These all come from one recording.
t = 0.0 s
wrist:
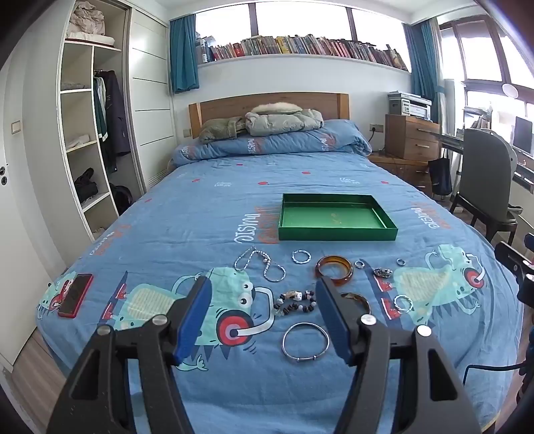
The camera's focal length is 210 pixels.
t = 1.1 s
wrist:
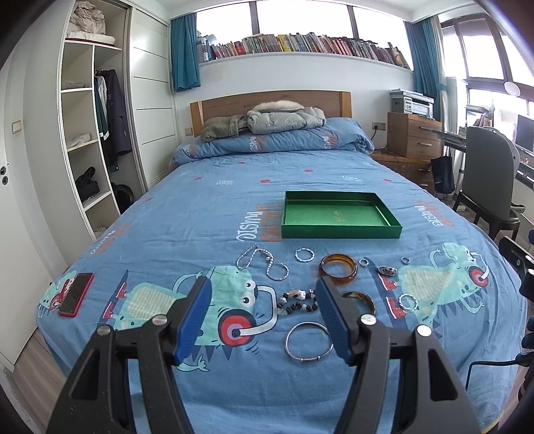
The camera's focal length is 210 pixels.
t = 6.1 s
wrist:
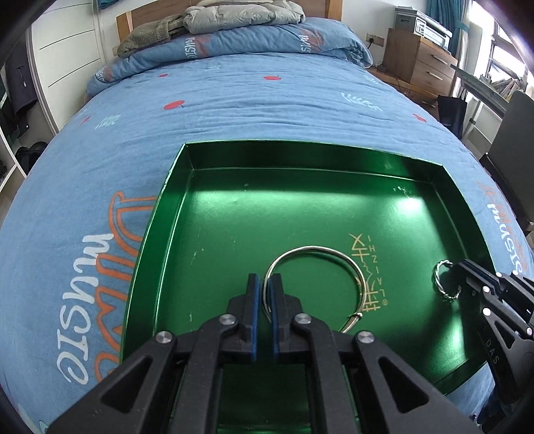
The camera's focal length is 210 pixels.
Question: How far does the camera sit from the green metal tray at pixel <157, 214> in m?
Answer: Maybe 0.128 metres.

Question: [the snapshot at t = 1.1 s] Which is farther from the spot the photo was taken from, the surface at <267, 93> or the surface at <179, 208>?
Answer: The surface at <267, 93>, it's more distant.

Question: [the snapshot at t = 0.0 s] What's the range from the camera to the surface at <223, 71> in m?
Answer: Somewhere near 1.578 metres.

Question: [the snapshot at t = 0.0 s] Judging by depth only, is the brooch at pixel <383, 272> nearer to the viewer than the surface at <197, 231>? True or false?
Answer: True.

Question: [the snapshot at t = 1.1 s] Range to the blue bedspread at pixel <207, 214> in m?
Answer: Estimated at 0.630 metres.

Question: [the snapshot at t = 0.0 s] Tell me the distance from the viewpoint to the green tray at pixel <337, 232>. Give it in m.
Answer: Around 0.452 metres.

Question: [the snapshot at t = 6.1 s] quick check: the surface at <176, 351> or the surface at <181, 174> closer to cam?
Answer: Closer: the surface at <176, 351>

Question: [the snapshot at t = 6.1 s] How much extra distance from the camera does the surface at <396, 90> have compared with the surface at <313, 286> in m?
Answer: About 0.406 metres further away.

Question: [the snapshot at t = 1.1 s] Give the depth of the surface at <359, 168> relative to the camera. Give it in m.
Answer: Somewhere near 0.995 metres.

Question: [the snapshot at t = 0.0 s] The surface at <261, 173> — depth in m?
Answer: I'd estimate 0.998 metres.

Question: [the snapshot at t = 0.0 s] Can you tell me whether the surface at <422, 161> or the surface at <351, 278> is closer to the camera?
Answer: The surface at <351, 278> is nearer.

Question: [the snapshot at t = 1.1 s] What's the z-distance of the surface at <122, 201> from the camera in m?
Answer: Somewhere near 1.339 metres.

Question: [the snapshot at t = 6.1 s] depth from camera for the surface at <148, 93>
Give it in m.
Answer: Close to 0.405 metres.

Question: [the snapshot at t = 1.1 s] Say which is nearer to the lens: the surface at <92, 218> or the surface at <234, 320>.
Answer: the surface at <234, 320>

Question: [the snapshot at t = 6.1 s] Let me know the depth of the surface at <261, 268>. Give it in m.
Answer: It's about 0.139 metres away.

